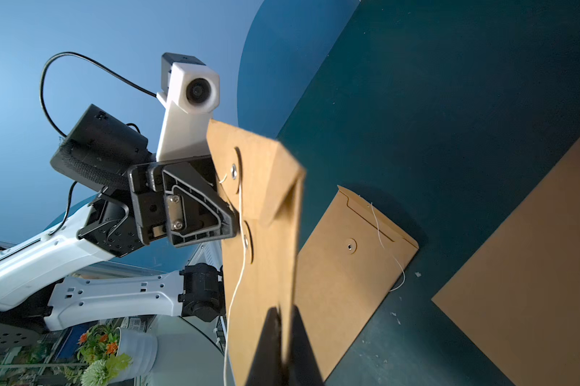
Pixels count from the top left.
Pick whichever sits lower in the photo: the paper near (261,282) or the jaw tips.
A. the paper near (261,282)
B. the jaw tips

B

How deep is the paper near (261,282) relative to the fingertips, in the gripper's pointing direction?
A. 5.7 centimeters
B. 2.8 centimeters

B

